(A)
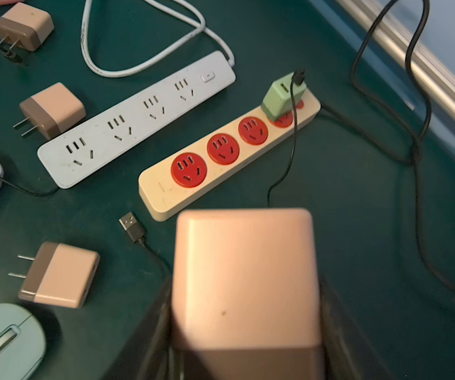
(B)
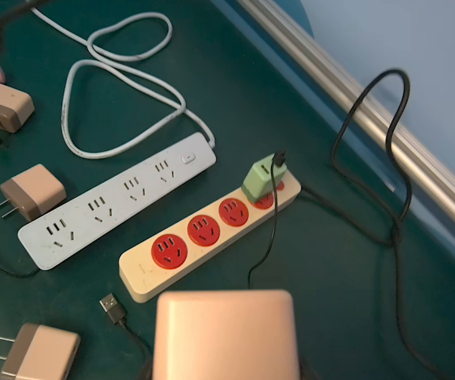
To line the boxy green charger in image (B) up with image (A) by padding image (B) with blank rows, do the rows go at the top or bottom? bottom
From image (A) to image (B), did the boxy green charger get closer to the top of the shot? no
